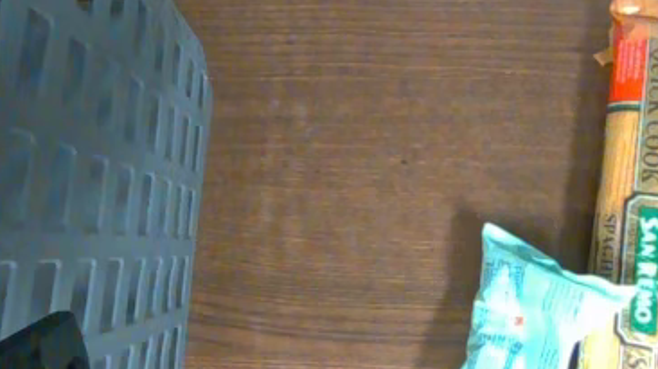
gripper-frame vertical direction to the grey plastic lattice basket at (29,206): Down
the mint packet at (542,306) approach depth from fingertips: 167 mm
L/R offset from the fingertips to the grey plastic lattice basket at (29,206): 102 mm left
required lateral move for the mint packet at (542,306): Right
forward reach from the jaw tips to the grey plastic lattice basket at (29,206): 73 mm
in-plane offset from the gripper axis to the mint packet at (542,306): 87 mm right, 146 mm down
